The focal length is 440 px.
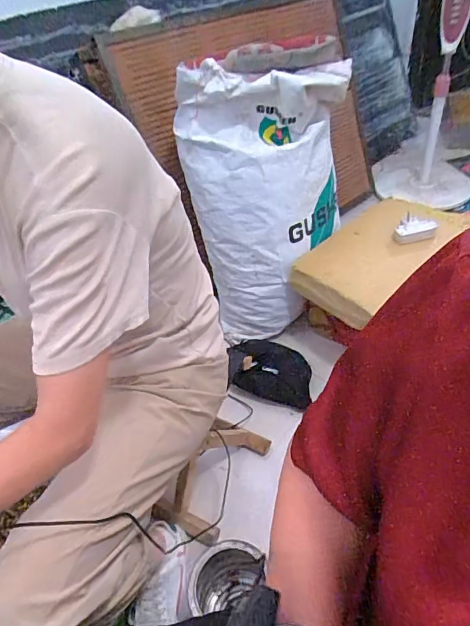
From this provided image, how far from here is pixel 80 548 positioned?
1.558 ft

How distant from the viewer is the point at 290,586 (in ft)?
1.014

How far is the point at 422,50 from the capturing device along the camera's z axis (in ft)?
6.714

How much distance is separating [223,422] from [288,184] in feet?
1.869

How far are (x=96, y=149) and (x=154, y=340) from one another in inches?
10.62

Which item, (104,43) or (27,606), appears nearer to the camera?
(27,606)

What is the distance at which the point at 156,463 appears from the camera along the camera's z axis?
576 mm

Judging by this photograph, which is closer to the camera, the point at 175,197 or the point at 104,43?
the point at 175,197

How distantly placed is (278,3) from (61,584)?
4.645 feet

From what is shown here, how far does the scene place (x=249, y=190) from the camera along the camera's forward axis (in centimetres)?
98.6

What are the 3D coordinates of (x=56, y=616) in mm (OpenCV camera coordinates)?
(-181, 308, 441)

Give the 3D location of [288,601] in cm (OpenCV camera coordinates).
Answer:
(3.7, 20.1, 30.3)

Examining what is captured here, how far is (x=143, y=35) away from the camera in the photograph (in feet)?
3.465

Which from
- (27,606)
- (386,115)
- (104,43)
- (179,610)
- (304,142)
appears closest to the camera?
(27,606)

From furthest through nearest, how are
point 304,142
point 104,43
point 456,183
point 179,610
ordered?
point 456,183 > point 104,43 > point 304,142 > point 179,610

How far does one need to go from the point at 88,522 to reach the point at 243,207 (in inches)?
28.84

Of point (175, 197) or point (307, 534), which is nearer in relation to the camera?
point (307, 534)

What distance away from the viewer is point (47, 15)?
0.945 m

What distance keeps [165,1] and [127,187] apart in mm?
1040

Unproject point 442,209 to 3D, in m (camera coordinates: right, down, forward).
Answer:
(0.712, -0.353, 1.492)

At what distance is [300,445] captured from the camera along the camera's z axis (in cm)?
36.7

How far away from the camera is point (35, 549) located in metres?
0.455

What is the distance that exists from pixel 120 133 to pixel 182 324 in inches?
10.09
